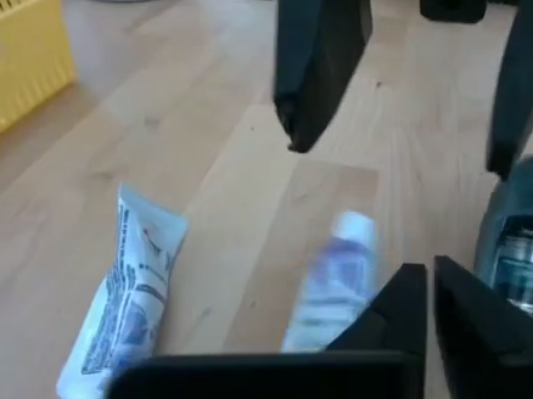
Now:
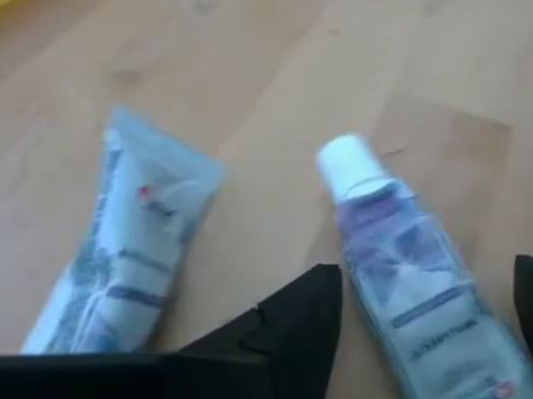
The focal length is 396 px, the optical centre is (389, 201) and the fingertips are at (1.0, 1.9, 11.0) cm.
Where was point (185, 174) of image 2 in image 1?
[163, 226]
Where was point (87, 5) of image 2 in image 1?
[59, 132]
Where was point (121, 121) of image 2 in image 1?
[124, 193]
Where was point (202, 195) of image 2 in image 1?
[176, 239]
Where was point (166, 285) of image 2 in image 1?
[165, 291]
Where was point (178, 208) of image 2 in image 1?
[163, 248]
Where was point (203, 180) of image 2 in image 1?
[174, 232]
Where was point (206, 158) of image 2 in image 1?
[174, 217]
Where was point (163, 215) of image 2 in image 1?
[156, 251]
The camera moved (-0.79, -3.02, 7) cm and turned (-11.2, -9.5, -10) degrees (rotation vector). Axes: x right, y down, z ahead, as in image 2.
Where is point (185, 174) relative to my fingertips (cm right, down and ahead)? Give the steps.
Match in image 1: (163, 226)
Lens distortion: small
Without the rotation = (163, 226) rotated by (11.2, 9.5, 10) degrees = (246, 118)
Parallax in x = 246 − 185 = 61 px
Pixels from centre = 246 − 389 = -143 px
Depth = (focal length × move right − pixels from centre × move ahead) / parallax = (396 × (-0.79) − (-143) × 7) / 61 = (-312.84 − (-1001)) / 61 = 688.16 / 61 = 11.3 cm
Right of the camera = (x − centre x) × depth / focal length = (185 − 389) × 11.3 / 396 = -5.8 cm
Down from the camera = (y − centre y) × depth / focal length = (174 − 201) × 11.3 / 396 = -0.8 cm
Offset = (right, down, depth) − fingertips = (-5.8, -0.8, 11.3) − (1.0, 1.9, 11.0) = (-6.8, -2.7, 0.3) cm
Between the fingers? no
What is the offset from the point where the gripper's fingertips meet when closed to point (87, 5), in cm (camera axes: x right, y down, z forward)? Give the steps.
Match in image 1: (59, 132)
Lens distortion: small
Without the rotation = (59, 132) rotated by (11.2, 9.5, 10) degrees = (163, 12)
Parallax in x = 163 − 87 = 76 px
Pixels from centre = 163 − 389 = -226 px
Depth = (focal length × move right − pixels from centre × move ahead) / parallax = (396 × (-0.79) − (-226) × 7) / 76 = (-312.84 − (-1582)) / 76 = 1269.16 / 76 = 16.7 cm
Right of the camera ≈ -12.9 cm
Down from the camera ≈ -8.4 cm
Offset = (right, down, depth) − fingertips = (-12.9, -8.4, 16.7) − (1.0, 1.9, 11.0) = (-13.9, -10.3, 5.7) cm
Between the fingers? no
